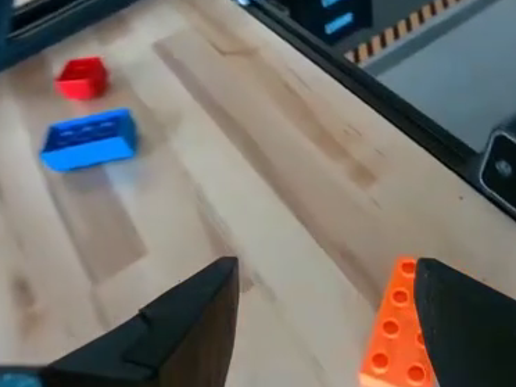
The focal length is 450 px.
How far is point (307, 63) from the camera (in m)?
0.371
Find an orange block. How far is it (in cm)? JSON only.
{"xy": [397, 371], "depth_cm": 20.8}
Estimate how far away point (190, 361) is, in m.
0.067
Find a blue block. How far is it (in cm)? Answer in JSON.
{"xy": [92, 140], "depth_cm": 33.4}
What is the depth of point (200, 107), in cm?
36.6
